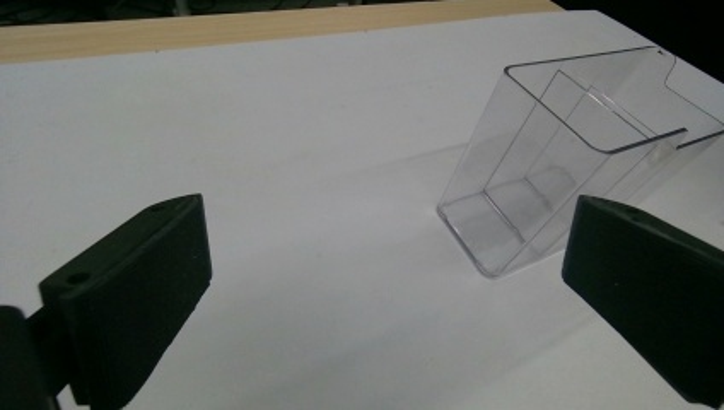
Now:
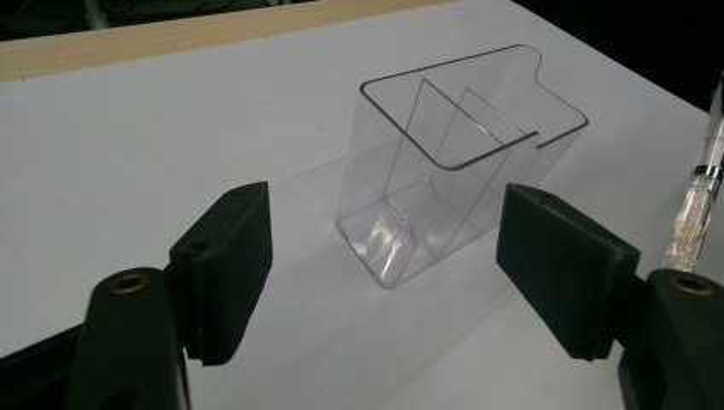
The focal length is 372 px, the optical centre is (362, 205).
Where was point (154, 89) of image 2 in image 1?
[265, 69]
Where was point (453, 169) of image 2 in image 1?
[606, 153]
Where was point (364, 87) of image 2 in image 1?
[508, 70]
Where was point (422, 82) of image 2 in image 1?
[557, 73]
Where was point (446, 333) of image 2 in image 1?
[548, 330]
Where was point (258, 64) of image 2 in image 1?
[359, 54]
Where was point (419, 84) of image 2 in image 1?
[553, 74]
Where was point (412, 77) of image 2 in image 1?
[550, 67]
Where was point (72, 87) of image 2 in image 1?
[195, 62]
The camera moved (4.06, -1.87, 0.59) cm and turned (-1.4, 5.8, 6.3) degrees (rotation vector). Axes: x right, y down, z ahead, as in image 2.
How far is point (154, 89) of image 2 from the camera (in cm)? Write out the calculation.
In image 1: (265, 69)
Lens distortion: small
Without the rotation = (265, 69) rotated by (1.4, -5.8, -6.3) degrees = (207, 68)
Parallax in x = 207 - 154 = 53 px
Pixels from centre = 207 - 362 = -155 px
Depth = (focal length * move right - pixels from centre * move ahead) / parallax = (372 * 4.06 - (-155) * 0.59) / 53 = (1510.32 - (-91.45)) / 53 = 1601.77 / 53 = 30.2 cm
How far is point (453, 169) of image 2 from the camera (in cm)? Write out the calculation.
In image 1: (606, 153)
Lens distortion: small
Without the rotation = (606, 153) rotated by (1.4, -5.8, -6.3) degrees = (549, 124)
Parallax in x = 549 - 453 = 96 px
Pixels from centre = 549 - 362 = 187 px
Depth = (focal length * move right - pixels from centre * move ahead) / parallax = (372 * 4.06 - 187 * 0.59) / 96 = (1510.32 - 110.33) / 96 = 1399.99 / 96 = 14.6 cm
